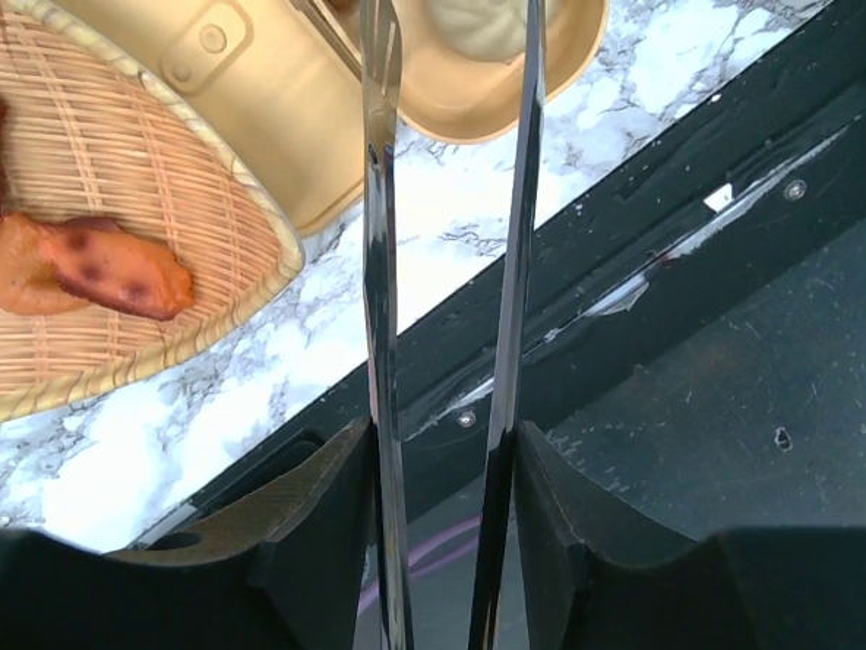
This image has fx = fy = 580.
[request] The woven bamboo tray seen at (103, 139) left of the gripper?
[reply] yes
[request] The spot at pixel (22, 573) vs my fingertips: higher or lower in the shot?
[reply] lower
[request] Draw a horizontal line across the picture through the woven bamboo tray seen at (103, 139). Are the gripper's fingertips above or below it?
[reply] below
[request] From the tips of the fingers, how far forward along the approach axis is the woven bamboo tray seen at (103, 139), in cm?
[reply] 16.8
